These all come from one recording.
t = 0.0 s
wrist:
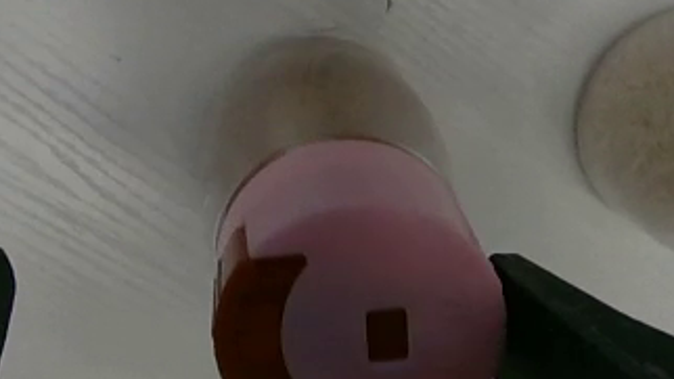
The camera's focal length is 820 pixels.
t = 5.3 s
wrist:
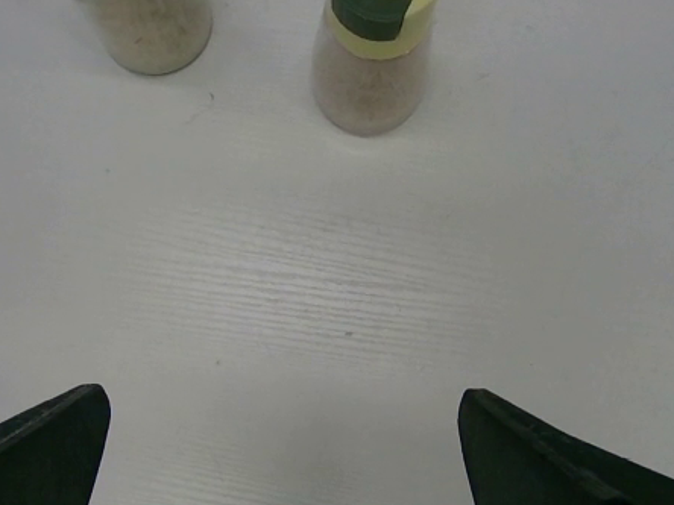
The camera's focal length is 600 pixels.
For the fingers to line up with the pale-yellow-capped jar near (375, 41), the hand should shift 3.4 cm to the right.
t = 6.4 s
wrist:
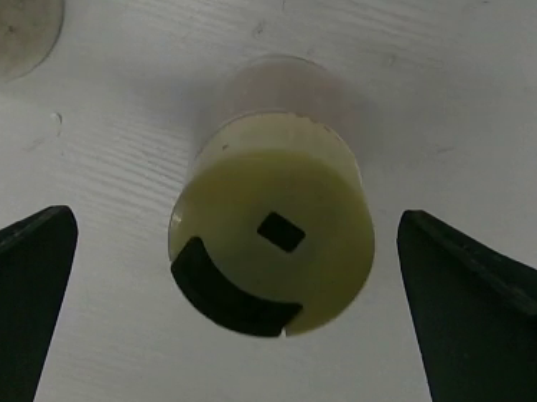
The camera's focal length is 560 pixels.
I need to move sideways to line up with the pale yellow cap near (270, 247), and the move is 0.9 cm to the right.
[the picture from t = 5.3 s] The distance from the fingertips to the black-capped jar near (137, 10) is 22.3 cm.
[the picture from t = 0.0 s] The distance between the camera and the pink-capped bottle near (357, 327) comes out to 12.7 cm.
